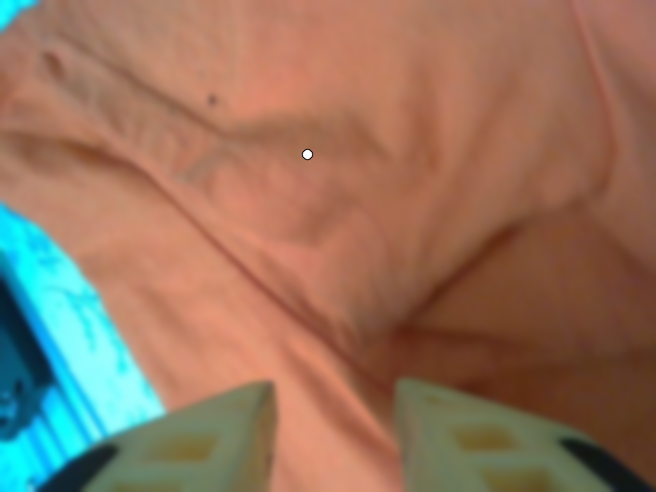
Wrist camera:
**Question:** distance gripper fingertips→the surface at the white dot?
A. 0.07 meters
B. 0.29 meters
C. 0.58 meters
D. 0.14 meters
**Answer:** A.

